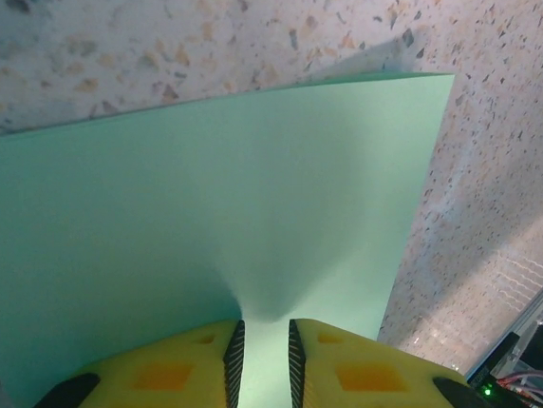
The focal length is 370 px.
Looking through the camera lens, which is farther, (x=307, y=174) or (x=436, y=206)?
(x=436, y=206)

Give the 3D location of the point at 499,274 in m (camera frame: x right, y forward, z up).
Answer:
(0.165, 0.271, -0.051)

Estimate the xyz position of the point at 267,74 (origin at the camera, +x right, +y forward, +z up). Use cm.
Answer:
(-0.1, 6.5, 2.3)

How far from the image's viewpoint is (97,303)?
6.2 cm

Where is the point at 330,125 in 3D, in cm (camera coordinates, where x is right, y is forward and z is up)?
(1.2, 7.7, 1.6)

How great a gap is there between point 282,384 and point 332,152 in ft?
0.265

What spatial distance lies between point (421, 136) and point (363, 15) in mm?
41

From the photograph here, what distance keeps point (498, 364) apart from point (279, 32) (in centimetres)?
53.9

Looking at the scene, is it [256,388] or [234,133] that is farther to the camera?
[256,388]

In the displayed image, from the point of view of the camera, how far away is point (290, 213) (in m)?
0.082

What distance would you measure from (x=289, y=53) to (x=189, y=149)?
0.026 meters

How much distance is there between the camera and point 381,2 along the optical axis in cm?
7.5

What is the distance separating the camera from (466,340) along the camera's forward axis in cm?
30.6

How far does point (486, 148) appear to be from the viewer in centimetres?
14.7

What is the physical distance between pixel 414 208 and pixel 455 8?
58 mm

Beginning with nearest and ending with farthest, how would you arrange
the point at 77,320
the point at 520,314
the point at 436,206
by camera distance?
the point at 77,320, the point at 436,206, the point at 520,314

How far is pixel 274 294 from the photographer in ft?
0.307

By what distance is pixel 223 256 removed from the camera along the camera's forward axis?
7.6 cm

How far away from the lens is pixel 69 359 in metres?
0.064

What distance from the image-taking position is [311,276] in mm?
101

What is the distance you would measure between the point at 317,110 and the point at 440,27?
4.6 centimetres

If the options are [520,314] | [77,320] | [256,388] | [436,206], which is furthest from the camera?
[520,314]

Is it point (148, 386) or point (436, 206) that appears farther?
point (436, 206)
